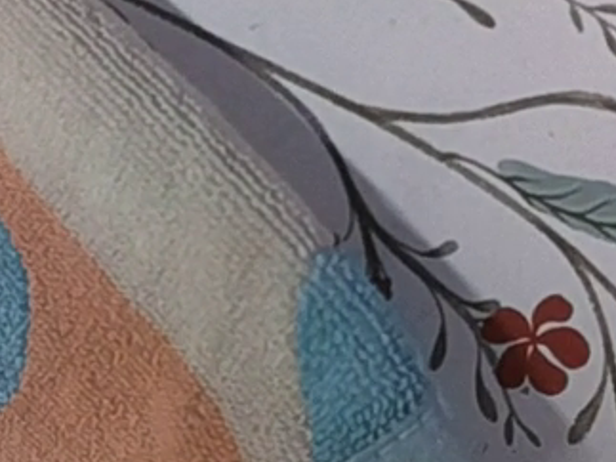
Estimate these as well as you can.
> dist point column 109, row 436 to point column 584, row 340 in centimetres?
7.5 centimeters.
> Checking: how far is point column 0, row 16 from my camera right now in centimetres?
10.0 centimeters.
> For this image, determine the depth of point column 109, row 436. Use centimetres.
9.6 centimeters.
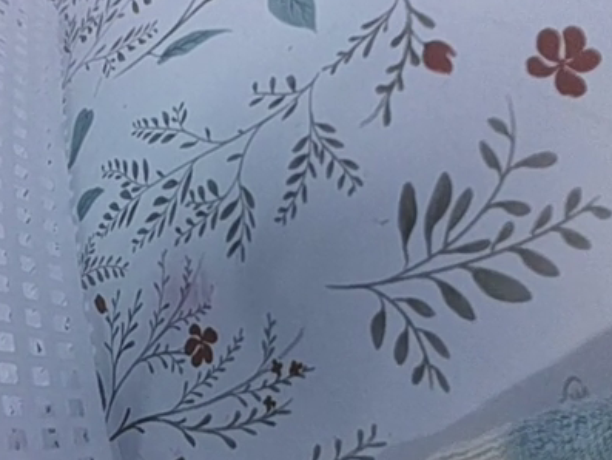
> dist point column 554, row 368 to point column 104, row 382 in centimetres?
16.2 centimeters.
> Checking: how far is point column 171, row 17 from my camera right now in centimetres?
19.8 centimeters.
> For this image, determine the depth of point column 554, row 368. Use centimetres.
9.5 centimeters.
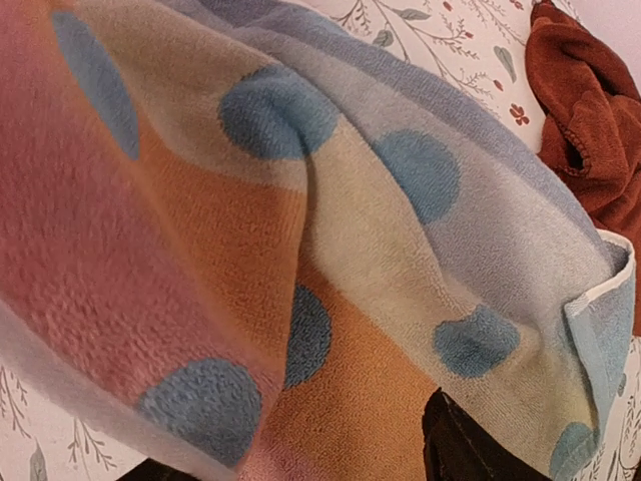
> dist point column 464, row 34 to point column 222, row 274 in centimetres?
21.2 centimeters.
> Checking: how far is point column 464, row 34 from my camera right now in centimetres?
18.9 centimeters.
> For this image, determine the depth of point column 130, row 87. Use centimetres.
11.3 centimeters.
